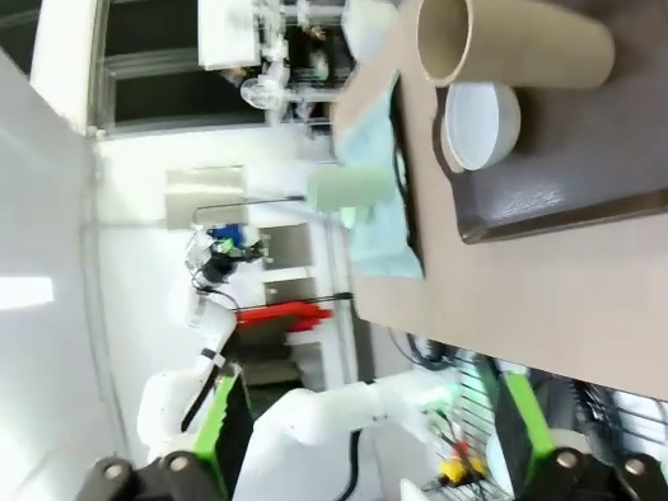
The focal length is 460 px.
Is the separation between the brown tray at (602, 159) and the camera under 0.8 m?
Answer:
yes
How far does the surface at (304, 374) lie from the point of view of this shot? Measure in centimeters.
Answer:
approx. 432.9 cm
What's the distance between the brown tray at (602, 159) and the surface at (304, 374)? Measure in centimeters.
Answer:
approx. 420.3 cm
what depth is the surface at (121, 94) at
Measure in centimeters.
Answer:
approx. 428.3 cm
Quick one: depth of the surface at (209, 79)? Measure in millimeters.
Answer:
approx. 4459 mm
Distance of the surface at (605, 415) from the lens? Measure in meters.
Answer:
approx. 0.535 m
